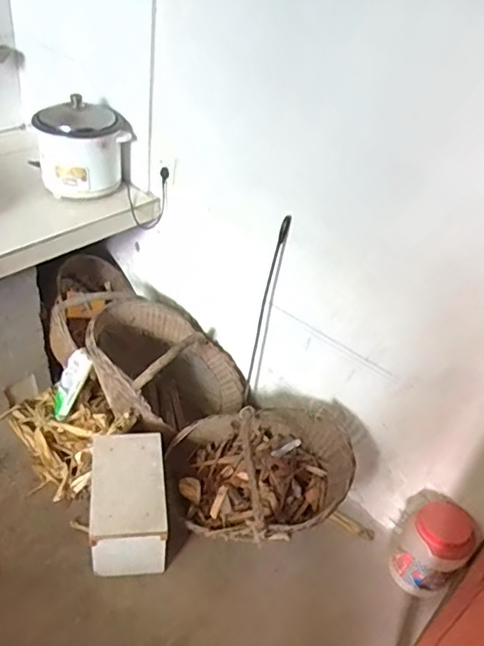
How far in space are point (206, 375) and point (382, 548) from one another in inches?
33.42

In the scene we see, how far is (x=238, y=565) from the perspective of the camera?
63.79 inches

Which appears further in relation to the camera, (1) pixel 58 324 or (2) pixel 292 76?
(1) pixel 58 324

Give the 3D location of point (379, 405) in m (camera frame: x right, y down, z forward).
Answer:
(0.418, 0.253, 1.720)

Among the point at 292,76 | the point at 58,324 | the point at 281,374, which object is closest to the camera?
the point at 292,76

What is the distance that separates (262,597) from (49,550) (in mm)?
667

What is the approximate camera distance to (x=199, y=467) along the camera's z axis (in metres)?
1.775

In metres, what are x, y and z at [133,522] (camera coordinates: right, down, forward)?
(-0.292, 0.536, 1.459)

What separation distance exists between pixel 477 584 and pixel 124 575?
0.960 m

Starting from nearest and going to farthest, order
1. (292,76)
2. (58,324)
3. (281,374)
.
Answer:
1. (292,76)
2. (281,374)
3. (58,324)

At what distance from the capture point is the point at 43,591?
1.550 m

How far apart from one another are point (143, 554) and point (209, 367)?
0.789 m

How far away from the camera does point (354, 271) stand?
65.65 inches

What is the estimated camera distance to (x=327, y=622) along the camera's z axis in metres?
1.559

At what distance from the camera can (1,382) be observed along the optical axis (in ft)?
6.681

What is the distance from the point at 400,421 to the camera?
5.569 feet

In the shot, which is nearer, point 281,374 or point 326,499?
point 326,499

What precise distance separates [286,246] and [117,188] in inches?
27.21

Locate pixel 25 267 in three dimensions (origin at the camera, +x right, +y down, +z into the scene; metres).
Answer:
(-0.687, -0.175, 1.736)

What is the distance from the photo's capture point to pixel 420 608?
5.309 ft

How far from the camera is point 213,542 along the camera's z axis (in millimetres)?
1642

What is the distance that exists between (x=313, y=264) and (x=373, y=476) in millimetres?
739
